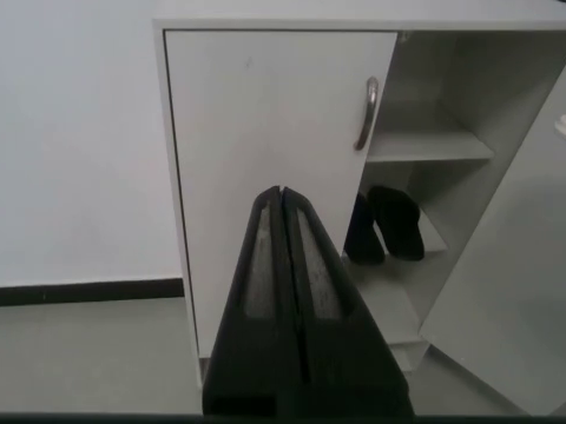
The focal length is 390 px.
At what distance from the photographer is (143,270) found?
3.290 feet

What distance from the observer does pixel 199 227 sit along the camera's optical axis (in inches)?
22.57

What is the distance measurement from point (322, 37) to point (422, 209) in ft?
1.865

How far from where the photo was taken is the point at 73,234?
0.891 metres

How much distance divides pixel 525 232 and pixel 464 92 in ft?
0.914

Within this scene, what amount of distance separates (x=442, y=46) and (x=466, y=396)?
0.816 meters

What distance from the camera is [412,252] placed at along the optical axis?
0.771 m

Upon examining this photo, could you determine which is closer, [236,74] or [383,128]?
[236,74]

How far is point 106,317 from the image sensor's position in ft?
3.267

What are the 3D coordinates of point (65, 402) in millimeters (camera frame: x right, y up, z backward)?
(-505, -442, -839)

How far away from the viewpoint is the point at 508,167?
64.9 cm

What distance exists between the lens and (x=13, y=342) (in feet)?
2.991

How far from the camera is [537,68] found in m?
0.593

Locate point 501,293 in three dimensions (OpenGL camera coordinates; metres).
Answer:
(0.393, -0.149, -0.727)

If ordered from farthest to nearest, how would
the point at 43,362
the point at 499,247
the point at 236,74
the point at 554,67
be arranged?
1. the point at 43,362
2. the point at 499,247
3. the point at 554,67
4. the point at 236,74

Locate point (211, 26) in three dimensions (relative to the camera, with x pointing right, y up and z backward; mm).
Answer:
(-77, 199, -408)

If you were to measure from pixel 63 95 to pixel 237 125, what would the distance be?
1.396 feet

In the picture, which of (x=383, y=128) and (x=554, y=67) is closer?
(x=554, y=67)

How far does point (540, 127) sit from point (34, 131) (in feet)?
2.882

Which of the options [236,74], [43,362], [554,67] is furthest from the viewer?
[43,362]

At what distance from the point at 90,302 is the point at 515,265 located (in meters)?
1.004

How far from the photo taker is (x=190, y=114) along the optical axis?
1.524ft

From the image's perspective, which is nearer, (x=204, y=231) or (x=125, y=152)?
(x=204, y=231)
